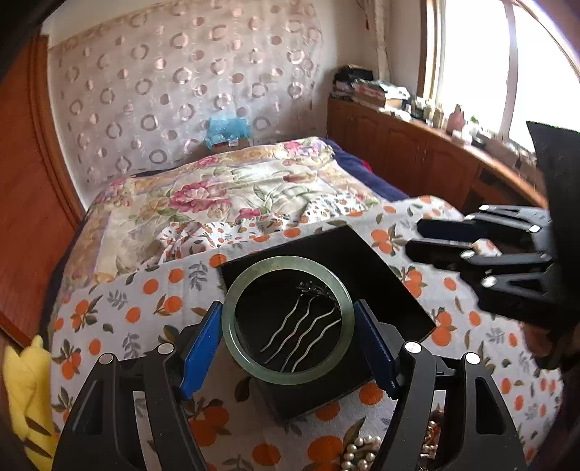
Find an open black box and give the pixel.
391,289
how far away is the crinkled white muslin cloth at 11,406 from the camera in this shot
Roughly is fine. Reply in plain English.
No crinkled white muslin cloth in view, so I can't say.
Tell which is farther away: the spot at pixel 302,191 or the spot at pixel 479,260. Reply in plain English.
Comparing how far the spot at pixel 302,191 and the spot at pixel 479,260 are from the camera, the farther is the spot at pixel 302,191.
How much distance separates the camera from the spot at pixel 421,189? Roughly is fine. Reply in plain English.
The camera's distance to the spot at pixel 421,189 comes out to 50 inches.
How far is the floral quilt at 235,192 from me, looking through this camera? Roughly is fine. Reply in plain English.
From where the picture was taken, the floral quilt at 235,192 is about 36 inches away.
